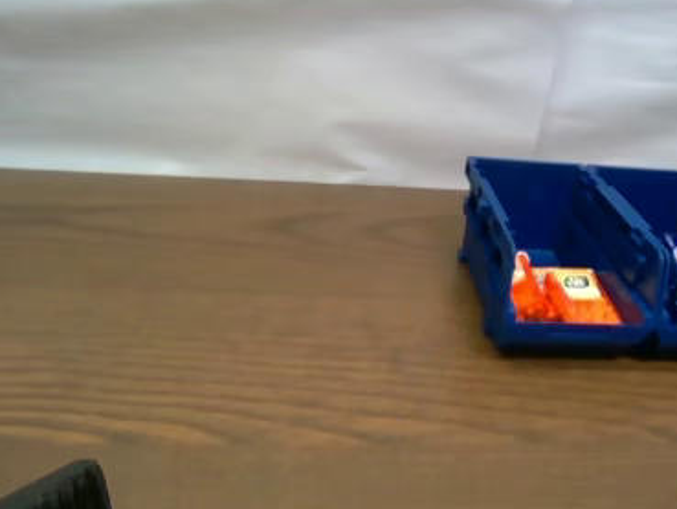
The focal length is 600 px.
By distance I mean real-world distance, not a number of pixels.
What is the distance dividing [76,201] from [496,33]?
0.41 metres

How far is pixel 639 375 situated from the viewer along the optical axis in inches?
14.65

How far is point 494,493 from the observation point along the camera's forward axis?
0.957 feet

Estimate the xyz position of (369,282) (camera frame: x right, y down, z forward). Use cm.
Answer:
(2.5, 2.2, 46.1)

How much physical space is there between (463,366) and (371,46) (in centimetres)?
31.7

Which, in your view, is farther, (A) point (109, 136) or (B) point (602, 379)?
(A) point (109, 136)

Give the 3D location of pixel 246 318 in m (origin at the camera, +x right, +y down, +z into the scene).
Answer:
(-0.062, 0.045, 0.414)

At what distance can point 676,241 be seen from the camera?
442mm

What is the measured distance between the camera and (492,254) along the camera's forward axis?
39.7cm

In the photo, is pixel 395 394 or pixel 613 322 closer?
pixel 395 394

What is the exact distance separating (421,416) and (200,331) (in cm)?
15.8

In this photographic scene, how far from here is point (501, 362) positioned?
14.94 inches

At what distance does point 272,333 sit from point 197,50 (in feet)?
0.97

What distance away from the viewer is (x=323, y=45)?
0.55 m

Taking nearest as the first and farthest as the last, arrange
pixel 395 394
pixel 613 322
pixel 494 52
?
pixel 395 394
pixel 613 322
pixel 494 52

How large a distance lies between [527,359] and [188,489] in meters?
0.22

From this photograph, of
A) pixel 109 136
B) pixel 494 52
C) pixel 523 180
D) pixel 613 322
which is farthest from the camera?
pixel 109 136

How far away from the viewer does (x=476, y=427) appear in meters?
0.33

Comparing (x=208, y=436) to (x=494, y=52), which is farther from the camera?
(x=494, y=52)

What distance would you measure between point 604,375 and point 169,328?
0.29m

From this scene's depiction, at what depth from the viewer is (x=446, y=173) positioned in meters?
0.61

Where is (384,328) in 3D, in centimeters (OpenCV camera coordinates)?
(3.2, 5.1, 41.0)

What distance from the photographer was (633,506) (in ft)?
0.93
